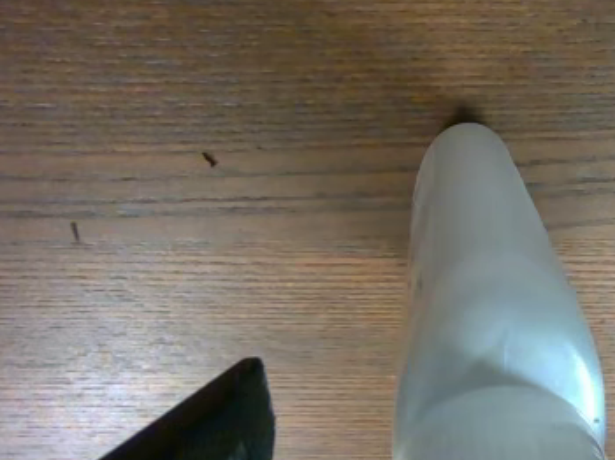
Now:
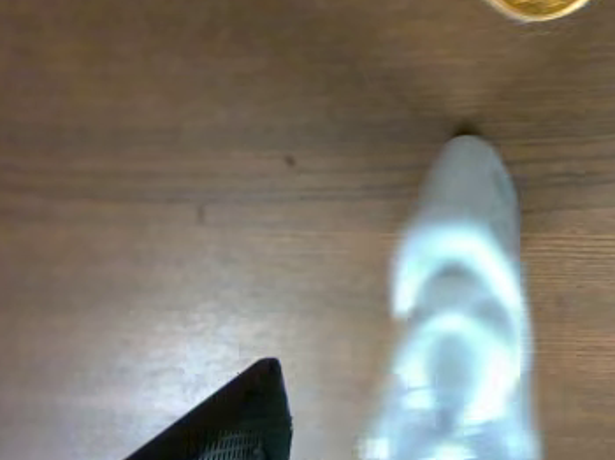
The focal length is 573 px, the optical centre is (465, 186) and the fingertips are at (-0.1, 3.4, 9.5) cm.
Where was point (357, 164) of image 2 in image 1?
[308, 163]
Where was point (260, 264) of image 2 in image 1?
[169, 301]
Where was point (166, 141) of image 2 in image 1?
[13, 128]
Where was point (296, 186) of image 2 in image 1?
[218, 195]
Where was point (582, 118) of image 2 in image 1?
out of view
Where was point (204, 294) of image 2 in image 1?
[84, 344]
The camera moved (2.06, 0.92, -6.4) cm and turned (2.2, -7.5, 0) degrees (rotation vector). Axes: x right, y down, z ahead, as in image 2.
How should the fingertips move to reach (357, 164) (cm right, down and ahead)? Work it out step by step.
Match in image 1: (308, 163)
Lens distortion: small
Corrected for the turn = (308, 163) rotated by (-2.2, 7.5, 0) degrees = (386, 185)
Parallax in x = 386 - 357 = 29 px
Pixels from centre = 386 - 465 = -79 px
Depth = (focal length * move right - pixels from centre * move ahead) / parallax = (573 * 2.06 - (-79) * (-6.4)) / 29 = (1180.38 - 505.6) / 29 = 674.78 / 29 = 23.3 cm
Right of the camera = (x - centre x) * depth / focal length = (357 - 465) * 23.3 / 573 = -4.4 cm
Down from the camera = (y - centre y) * depth / focal length = (164 - 186) * 23.3 / 573 = -0.9 cm
Offset = (right, down, depth) - fingertips = (-4.4, -0.9, 23.3) - (-0.1, 3.4, 9.5) = (-4.3, -4.3, 13.8) cm
Between the fingers? no
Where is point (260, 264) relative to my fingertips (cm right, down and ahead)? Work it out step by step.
Match in image 1: (169, 301)
Lens distortion: small
Corrected for the turn = (169, 301) rotated by (-2.2, 7.5, 0) degrees = (257, 317)
Parallax in y = 317 - 264 = 53 px
Pixels from centre = 317 - 186 = 131 px
Depth = (focal length * move down - pixels from centre * move ahead) / parallax = (573 * 0.92 - 131 * (-6.4)) / 53 = (527.16 - (-838.4)) / 53 = 1365.56 / 53 = 25.8 cm
Right of the camera = (x - centre x) * depth / focal length = (260 - 465) * 25.8 / 573 = -9.2 cm
Down from the camera = (y - centre y) * depth / focal length = (264 - 186) * 25.8 / 573 = 3.5 cm
Offset = (right, down, depth) - fingertips = (-9.2, 3.5, 25.8) - (-0.1, 3.4, 9.5) = (-9.1, 0.1, 16.3) cm
Between the fingers? no
